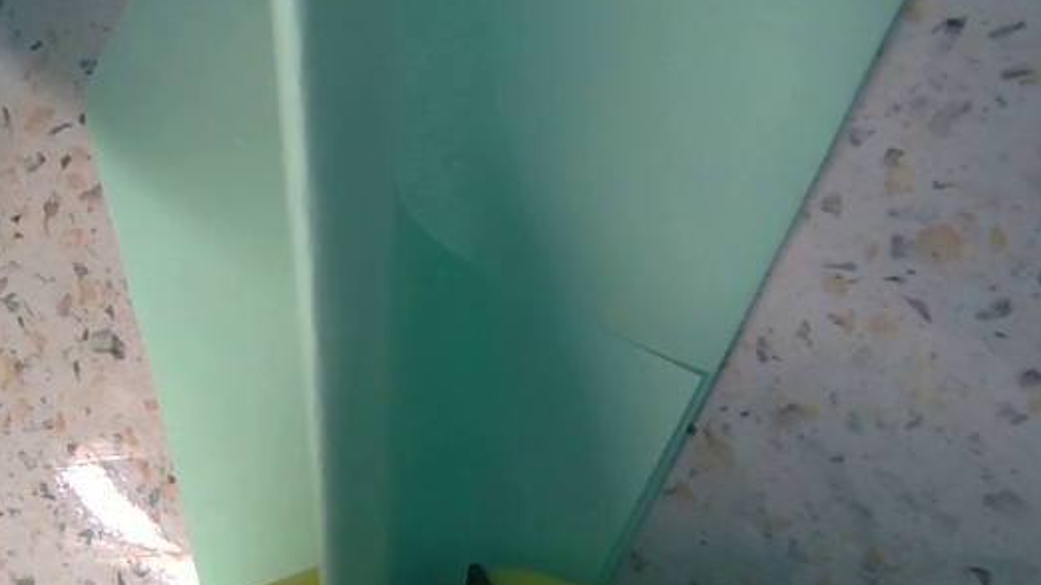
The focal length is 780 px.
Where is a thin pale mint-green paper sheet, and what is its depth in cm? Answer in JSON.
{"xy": [568, 58], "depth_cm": 9.6}
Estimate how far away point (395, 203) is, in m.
0.100
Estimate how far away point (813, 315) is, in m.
0.088
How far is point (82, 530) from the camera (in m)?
0.108
